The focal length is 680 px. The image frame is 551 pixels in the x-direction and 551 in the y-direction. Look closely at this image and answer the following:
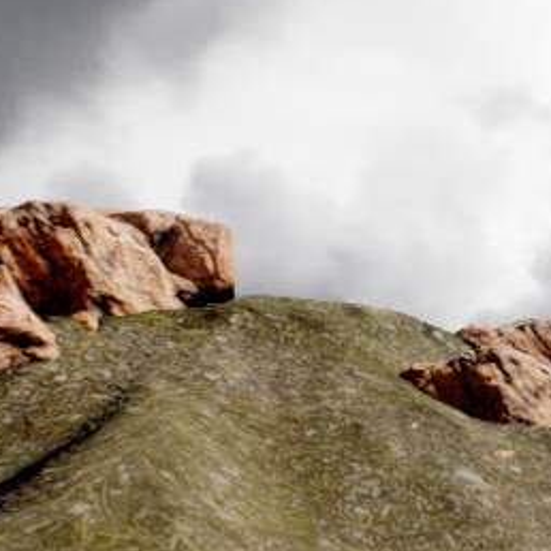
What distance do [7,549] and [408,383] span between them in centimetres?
3754

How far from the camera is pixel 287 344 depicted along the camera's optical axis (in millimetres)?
62807

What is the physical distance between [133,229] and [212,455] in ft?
136

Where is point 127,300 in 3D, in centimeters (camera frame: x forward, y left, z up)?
(6660, 1263, -260)

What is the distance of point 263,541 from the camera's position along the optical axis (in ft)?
94.5

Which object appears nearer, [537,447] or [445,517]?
[445,517]

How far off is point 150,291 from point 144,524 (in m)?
43.7

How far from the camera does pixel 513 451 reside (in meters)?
42.4

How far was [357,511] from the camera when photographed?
33.3 meters

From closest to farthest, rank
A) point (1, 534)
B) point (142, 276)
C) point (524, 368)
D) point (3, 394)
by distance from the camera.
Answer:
point (1, 534)
point (3, 394)
point (524, 368)
point (142, 276)

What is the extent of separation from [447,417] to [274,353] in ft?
59.9

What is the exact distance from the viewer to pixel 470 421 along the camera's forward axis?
48.5 m

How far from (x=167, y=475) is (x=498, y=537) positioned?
1535 centimetres

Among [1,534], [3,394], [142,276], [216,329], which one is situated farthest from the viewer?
[142,276]

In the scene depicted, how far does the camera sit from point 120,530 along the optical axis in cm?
2537

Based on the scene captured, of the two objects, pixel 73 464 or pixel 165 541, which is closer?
pixel 165 541

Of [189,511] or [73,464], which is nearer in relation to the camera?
[189,511]

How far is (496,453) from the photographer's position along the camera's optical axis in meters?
41.9

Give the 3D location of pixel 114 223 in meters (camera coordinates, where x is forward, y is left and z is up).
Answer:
(72.39, 14.76, 4.69)

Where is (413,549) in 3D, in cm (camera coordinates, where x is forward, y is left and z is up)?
(2979, -628, -1257)

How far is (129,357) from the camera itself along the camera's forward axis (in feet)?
181

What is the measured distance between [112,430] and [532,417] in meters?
30.1

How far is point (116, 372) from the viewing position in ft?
173
